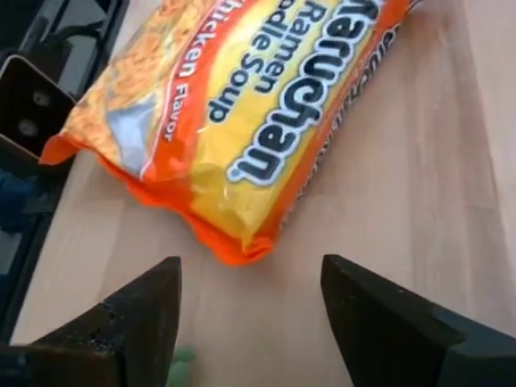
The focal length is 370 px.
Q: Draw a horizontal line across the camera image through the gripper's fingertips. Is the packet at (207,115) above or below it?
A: Above
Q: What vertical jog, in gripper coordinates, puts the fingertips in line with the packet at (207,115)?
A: Up: 40 millimeters
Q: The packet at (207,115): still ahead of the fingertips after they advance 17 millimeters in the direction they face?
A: Yes
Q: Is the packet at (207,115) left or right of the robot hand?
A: Left
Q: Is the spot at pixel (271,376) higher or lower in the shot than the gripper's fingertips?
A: Lower
